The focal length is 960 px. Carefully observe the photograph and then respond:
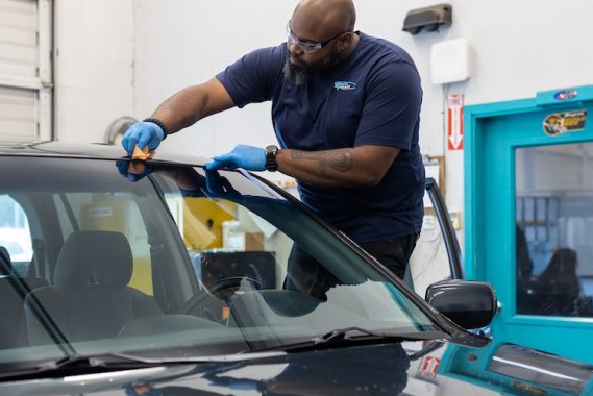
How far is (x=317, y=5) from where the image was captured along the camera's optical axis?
296 cm

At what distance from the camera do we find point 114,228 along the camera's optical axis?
6.80 ft

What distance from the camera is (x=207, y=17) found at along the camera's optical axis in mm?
8519

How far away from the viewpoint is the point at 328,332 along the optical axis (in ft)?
5.96

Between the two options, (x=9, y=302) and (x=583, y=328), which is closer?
(x=9, y=302)

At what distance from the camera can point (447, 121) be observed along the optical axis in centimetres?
673

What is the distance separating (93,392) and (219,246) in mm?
951

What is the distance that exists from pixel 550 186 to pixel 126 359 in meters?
5.21

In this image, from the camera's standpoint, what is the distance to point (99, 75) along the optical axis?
9149mm

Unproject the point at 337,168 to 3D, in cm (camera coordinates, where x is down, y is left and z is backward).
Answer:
(-9, -12, -286)

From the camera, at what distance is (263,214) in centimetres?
231

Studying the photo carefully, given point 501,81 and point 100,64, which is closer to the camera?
point 501,81

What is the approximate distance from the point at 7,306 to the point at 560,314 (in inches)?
204

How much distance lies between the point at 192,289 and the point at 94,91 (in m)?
7.33

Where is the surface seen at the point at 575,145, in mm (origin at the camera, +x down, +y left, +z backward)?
(-323, -1730, -6187)

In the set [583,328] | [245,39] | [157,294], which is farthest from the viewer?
[245,39]

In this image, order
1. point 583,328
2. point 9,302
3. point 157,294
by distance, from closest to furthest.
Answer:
point 9,302
point 157,294
point 583,328

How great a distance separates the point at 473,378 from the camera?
1572mm

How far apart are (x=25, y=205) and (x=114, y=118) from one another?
24.4 ft

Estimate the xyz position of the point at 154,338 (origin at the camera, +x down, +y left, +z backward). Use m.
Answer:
(0.25, 0.25, -1.66)

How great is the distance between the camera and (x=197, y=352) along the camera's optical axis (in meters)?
1.62

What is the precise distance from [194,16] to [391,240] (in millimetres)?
5991

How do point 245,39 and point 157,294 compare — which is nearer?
point 157,294
